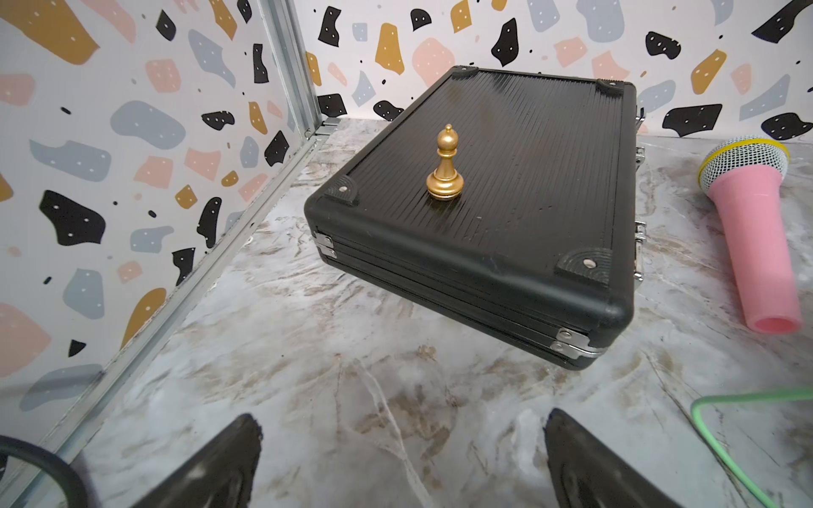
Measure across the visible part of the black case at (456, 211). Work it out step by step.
Physical size ≈ 20.5 cm
Opposite edges: (309, 197), (635, 228)
Apparent size = √((635 − 309)² + (228 − 197)²) = 327 px
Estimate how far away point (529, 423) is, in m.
0.160
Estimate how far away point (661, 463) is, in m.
0.145
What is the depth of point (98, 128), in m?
0.228
